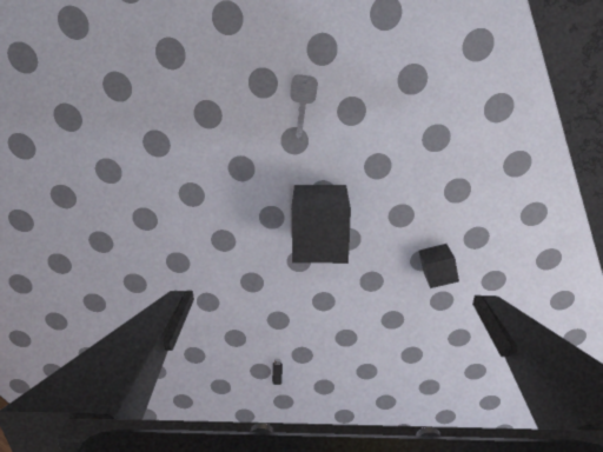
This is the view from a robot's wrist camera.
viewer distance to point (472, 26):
14 inches
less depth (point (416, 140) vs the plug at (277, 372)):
Point (416, 140)
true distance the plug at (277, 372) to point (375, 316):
6 inches
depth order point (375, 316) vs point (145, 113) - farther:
Point (375, 316)
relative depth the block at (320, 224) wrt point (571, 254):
-3 inches
